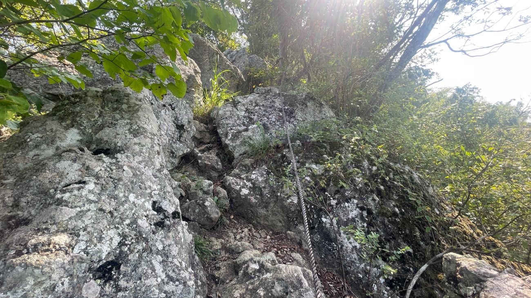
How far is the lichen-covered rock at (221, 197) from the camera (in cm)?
272.1
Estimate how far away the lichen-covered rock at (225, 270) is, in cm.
193.6
